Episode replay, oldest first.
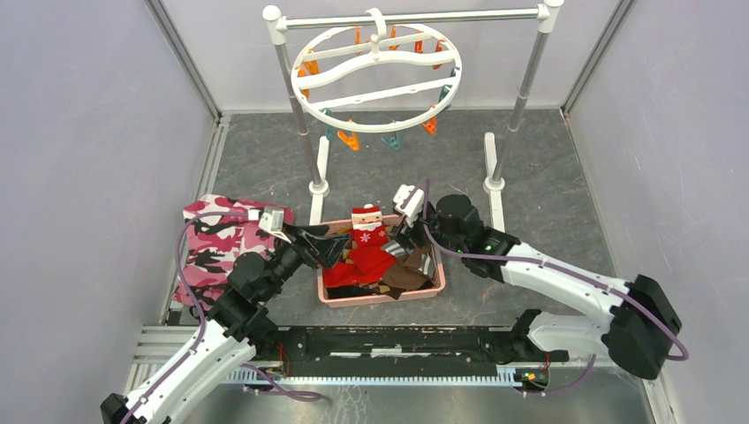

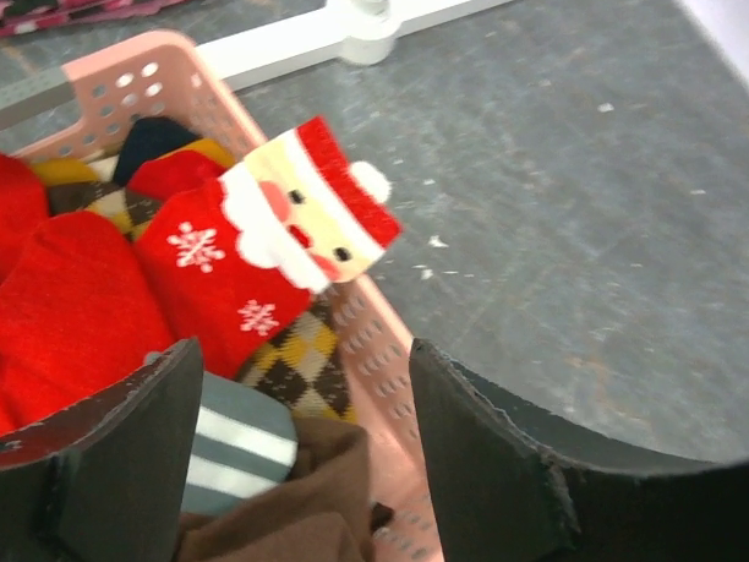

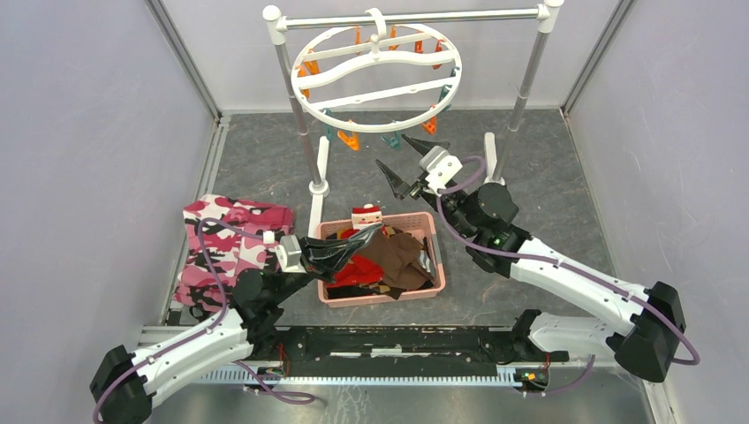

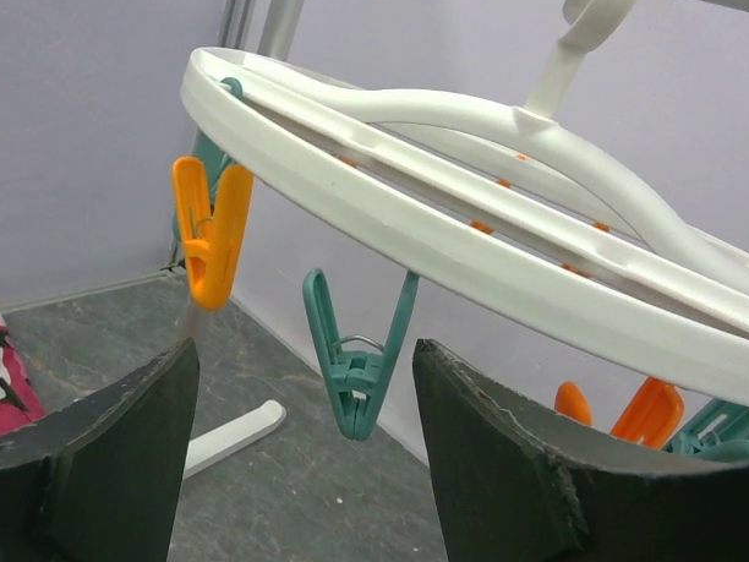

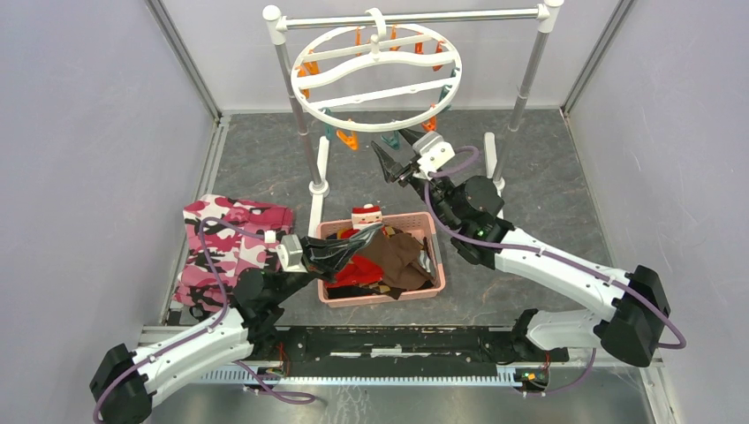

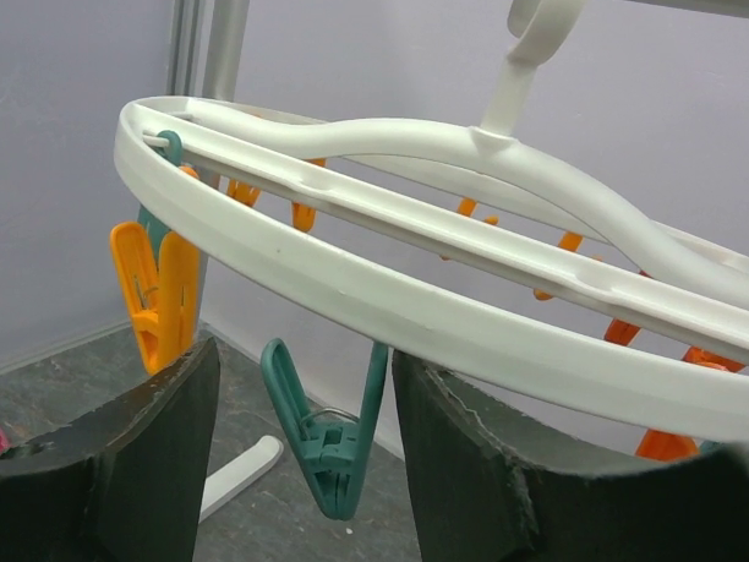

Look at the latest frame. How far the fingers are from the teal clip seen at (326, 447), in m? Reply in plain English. I estimate 0.028 m.
